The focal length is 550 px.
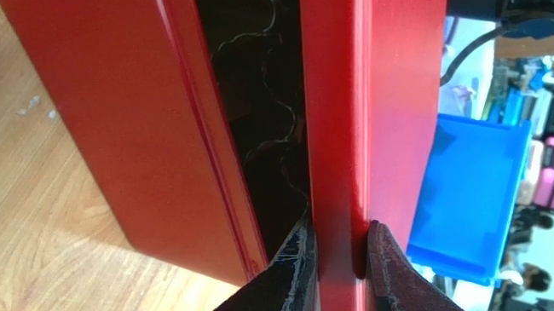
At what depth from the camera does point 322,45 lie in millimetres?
104

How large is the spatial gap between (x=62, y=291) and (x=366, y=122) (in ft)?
0.415

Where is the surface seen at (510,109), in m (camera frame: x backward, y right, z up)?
(-4.126, 1.815, 0.360)

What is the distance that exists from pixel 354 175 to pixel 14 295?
0.374ft

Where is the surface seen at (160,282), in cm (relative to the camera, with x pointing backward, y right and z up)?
(-23.7, -4.8, -5.3)

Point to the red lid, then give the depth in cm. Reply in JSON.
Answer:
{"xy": [375, 47], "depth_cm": 11.4}

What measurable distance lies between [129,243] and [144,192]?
41mm

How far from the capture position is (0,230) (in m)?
0.164

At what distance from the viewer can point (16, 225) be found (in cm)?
16.8

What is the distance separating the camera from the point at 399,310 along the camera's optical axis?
0.083 meters

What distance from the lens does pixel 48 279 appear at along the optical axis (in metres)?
0.183

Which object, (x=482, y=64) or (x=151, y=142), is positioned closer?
(x=151, y=142)

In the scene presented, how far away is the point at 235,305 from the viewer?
89 mm

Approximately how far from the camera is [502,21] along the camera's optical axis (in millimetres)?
463

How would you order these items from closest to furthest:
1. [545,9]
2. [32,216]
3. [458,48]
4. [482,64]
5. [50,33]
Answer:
[50,33]
[32,216]
[545,9]
[458,48]
[482,64]

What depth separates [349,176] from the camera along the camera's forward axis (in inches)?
4.76
